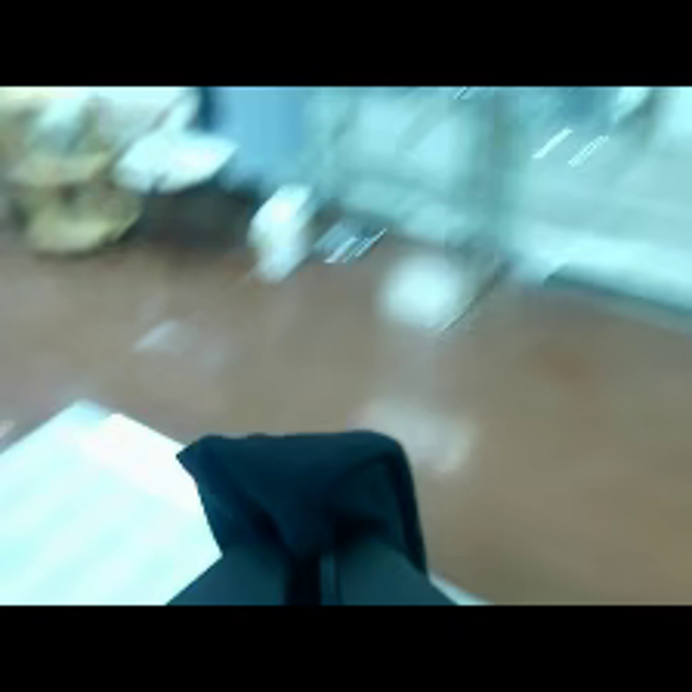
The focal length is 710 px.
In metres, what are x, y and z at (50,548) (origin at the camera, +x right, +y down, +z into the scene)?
(-0.296, 0.195, 0.843)

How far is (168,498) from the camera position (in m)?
0.903

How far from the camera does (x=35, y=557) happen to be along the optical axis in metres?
0.833

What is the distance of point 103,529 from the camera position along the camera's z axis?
0.865m

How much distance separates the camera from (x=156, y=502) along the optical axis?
89.9cm

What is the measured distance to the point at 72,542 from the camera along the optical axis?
0.851 meters

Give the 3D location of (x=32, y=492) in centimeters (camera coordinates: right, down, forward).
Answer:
(-34.4, 13.9, 91.1)

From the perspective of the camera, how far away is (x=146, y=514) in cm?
88.4

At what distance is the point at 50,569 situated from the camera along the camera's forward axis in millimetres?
819

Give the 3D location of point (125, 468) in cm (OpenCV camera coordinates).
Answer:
(-23.4, 11.2, 94.4)

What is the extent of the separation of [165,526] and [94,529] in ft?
0.283

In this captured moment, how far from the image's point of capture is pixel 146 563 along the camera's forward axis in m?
0.826

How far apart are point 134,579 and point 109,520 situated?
9.7 cm

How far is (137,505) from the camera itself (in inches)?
35.20
